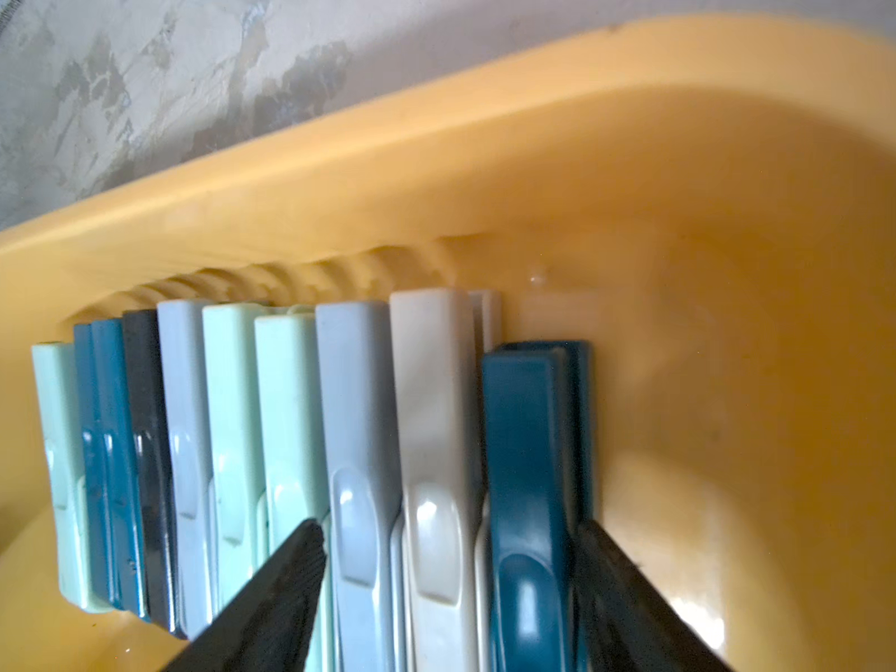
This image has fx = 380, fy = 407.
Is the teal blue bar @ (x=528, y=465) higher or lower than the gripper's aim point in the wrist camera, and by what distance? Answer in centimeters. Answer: 2.2 up
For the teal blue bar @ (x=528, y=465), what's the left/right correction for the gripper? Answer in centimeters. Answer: 1.8 right
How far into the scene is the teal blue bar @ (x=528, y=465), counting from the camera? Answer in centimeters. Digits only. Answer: 8.9
